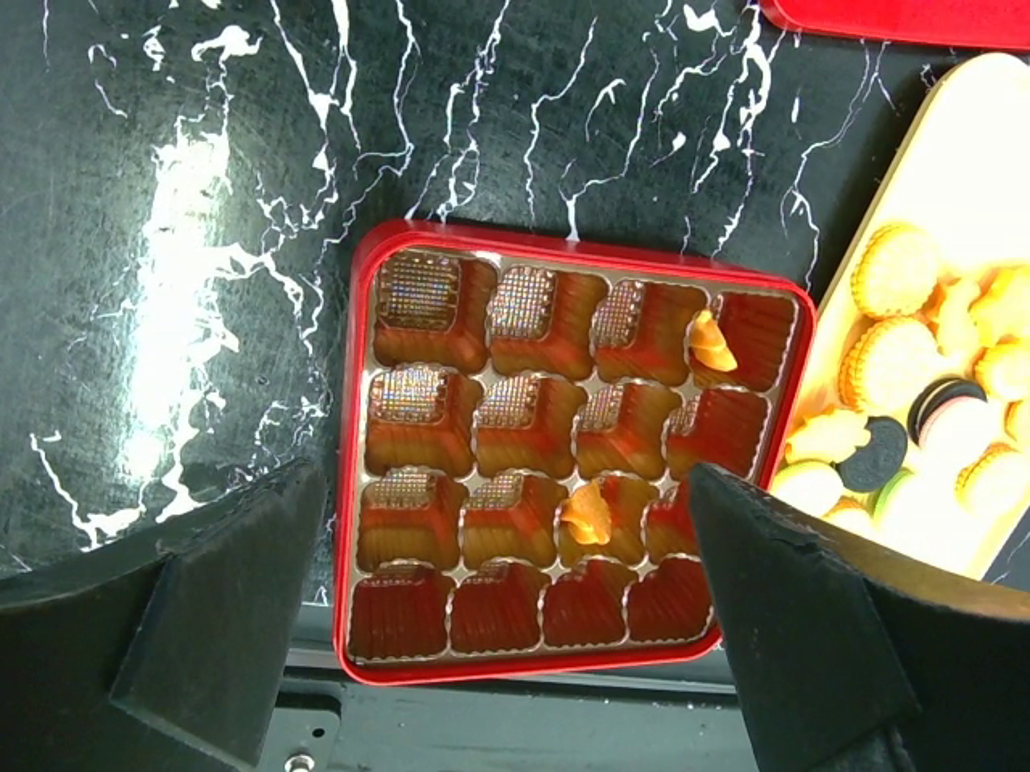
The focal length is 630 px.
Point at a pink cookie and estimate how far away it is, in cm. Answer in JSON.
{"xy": [956, 435], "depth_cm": 35.1}
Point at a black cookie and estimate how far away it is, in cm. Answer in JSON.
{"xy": [866, 470], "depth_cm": 34.8}
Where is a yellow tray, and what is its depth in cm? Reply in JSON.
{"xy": [956, 180], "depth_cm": 31.5}
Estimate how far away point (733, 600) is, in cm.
12.1
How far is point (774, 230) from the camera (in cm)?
30.1
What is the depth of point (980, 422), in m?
0.35
